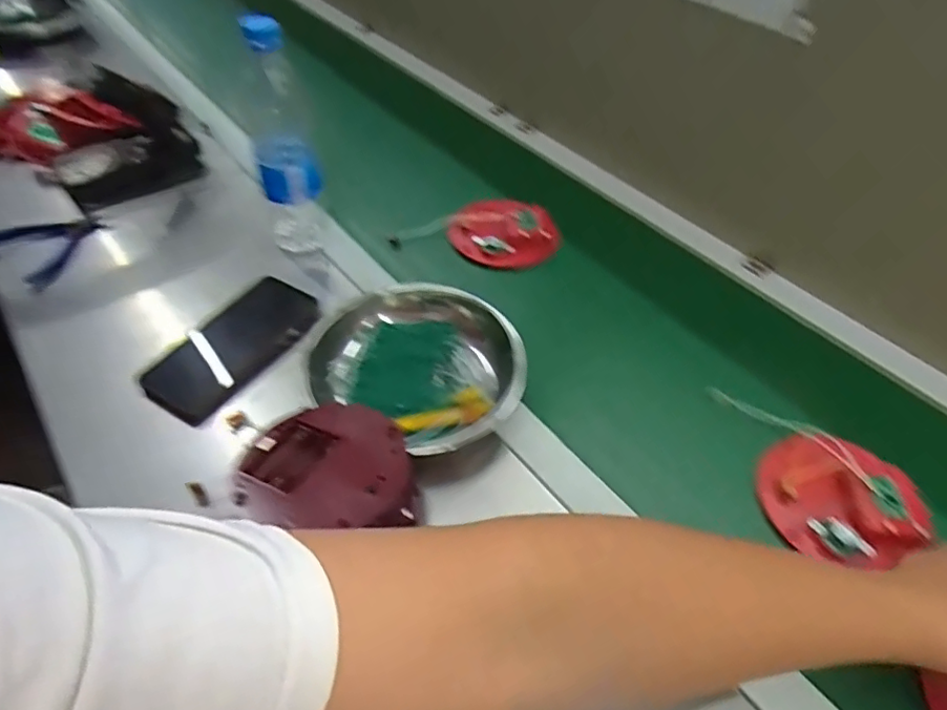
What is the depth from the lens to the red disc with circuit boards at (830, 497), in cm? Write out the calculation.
Edge pixels: (754, 483), (932, 523)
Physical size across the line of sight ≈ 14.0 cm
Apparent size = √((932 − 754)² + (523 − 483)²) = 182 px
Focal length ≈ 600 px
Distance from the camera = focal length × physical size / apparent size = 600 × 14.0 / 182 = 46.2 cm
